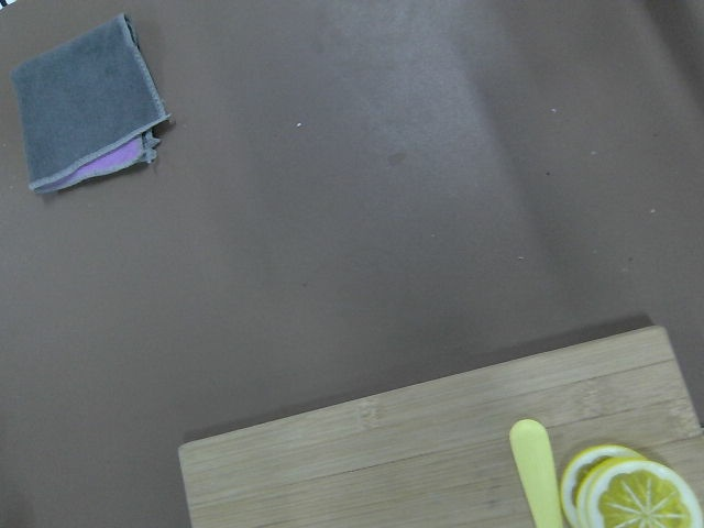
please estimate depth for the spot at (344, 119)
38.6 cm
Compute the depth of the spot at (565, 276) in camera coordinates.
33.6 cm
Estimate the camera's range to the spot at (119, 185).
42.6 cm
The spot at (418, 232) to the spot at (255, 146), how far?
14.7 cm
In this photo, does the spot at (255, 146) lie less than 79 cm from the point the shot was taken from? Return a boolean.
True
